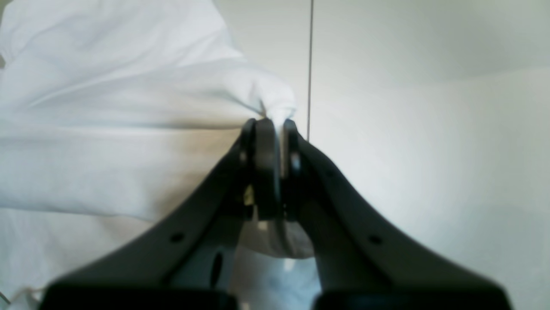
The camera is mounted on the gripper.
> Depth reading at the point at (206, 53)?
Looks like 14.7 cm.
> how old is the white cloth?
Can't tell the cloth's age from a photo.
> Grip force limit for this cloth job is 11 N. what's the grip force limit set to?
The grip force limit is 11 N.
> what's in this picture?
A black gripper pinching a fold of white cloth over a pale flat surface.
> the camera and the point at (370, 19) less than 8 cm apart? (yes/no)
no
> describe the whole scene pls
A black two-fingered gripper comes in from the bottom edge and is pinching a bunched-up piece of white fabric. The fabric spreads out over the left side of the view. The right side is a bare, pale, smooth surface with a thin dark seam line running up from near the gripper tips.
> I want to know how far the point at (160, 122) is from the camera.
About 14.1 cm.
